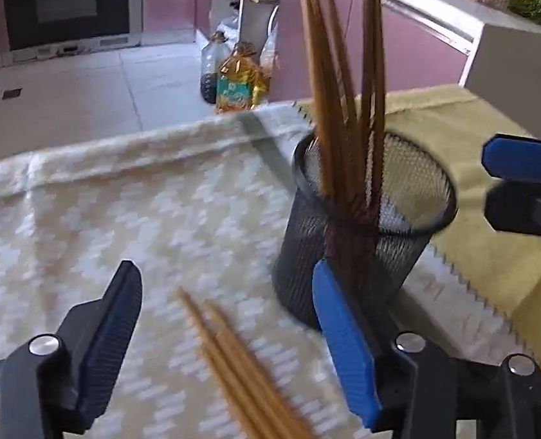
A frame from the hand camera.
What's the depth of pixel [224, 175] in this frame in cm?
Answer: 32.0 cm
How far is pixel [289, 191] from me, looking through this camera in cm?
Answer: 32.3 cm
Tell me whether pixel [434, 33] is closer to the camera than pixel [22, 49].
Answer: yes
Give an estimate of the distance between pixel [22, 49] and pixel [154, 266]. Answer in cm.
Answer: 232.6 cm
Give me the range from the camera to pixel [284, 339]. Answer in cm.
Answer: 23.0 cm
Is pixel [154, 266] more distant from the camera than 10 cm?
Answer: yes
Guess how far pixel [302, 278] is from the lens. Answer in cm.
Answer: 22.0 cm
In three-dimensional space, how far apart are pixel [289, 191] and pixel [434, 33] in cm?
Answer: 64.3 cm
